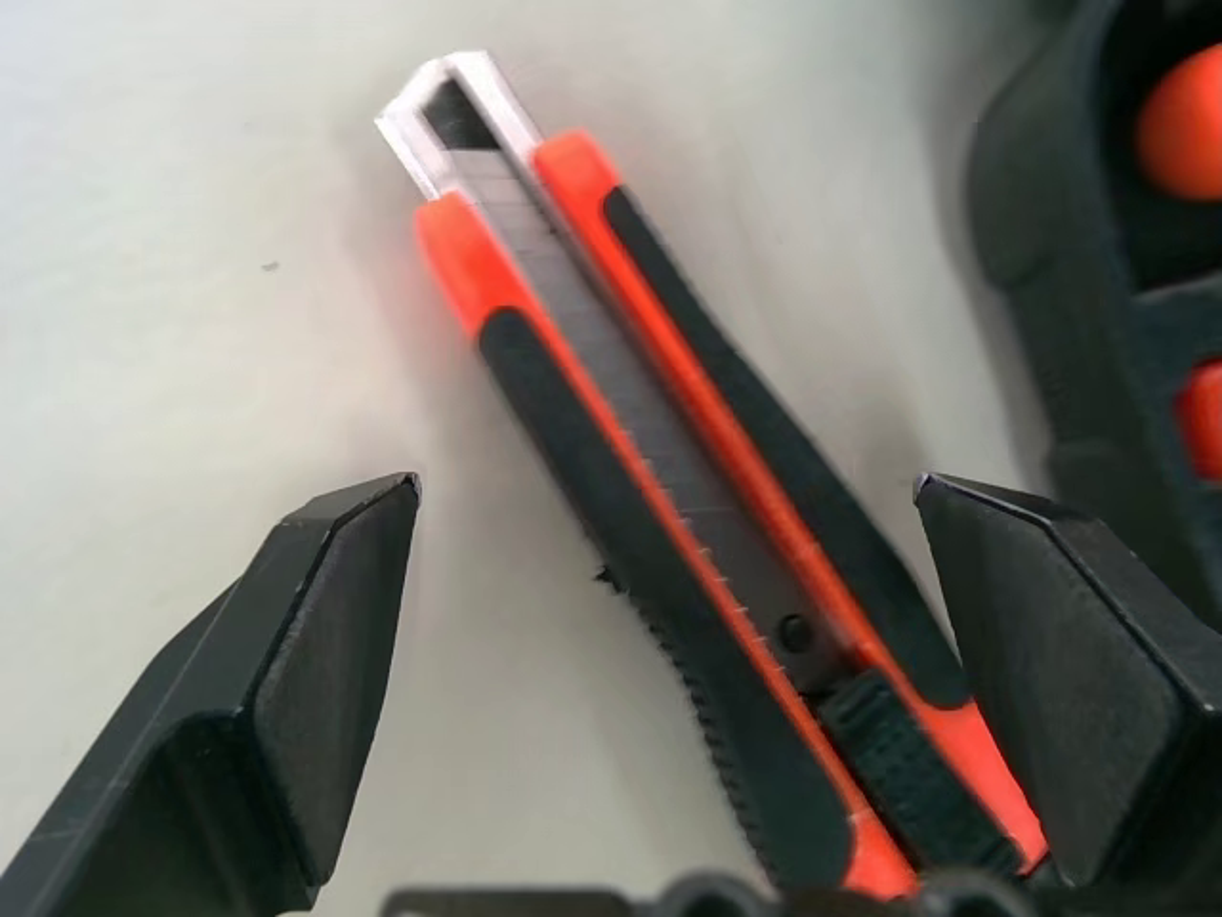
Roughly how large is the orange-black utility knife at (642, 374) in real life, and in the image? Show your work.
Physical size ≈ 13.0 cm
Edge pixels: (463, 54), (920, 869)
Size in pixels = √((920 − 463)² + (869 − 54)²) = 934 px
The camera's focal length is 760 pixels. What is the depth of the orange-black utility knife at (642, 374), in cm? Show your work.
Distance = focal length × physical size / size in pixels = 760 × 13.0 / 934 = 10.6 cm
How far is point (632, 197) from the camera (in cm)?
10.8
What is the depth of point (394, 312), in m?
0.110
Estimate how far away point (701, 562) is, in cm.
10.2
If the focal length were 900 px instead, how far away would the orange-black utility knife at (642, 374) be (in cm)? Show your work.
Distance = focal length × physical size / size in pixels = 900 × 13.0 / 934 = 12.5 cm
